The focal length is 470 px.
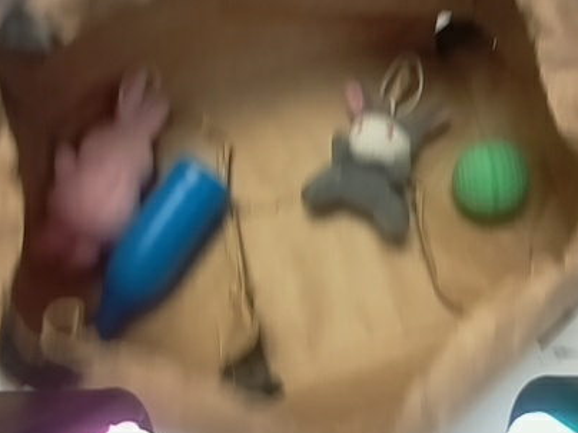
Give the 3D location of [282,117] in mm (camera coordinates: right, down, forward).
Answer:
(-4, -59, 289)

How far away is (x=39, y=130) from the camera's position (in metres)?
0.23

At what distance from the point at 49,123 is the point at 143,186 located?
0.181 ft

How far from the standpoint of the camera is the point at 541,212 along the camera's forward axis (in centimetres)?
24.4

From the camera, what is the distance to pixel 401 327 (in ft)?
0.80

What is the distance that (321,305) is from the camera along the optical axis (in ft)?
0.83

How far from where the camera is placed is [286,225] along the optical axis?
0.883ft

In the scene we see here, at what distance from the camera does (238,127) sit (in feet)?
0.95

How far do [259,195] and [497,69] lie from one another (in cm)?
15.1

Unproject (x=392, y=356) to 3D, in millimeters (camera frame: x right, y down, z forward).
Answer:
(54, 73, 240)

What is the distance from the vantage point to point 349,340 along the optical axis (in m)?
0.24

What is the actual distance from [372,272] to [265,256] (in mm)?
60

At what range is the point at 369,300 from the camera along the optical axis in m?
0.25

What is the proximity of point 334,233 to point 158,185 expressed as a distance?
10.1cm

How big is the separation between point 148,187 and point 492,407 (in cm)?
21.8

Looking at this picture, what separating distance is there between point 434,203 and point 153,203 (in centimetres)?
15.1

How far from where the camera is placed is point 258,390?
0.23 m

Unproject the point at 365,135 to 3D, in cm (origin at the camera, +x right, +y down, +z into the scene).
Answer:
(3.8, -4.1, 23.9)
